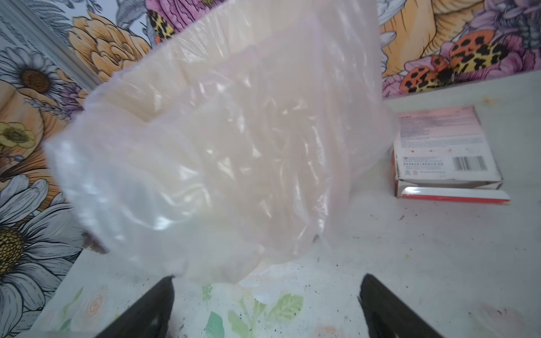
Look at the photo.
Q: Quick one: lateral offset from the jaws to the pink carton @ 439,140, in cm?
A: right: 24.6
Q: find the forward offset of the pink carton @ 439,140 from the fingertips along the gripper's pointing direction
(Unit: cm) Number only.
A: 20.2
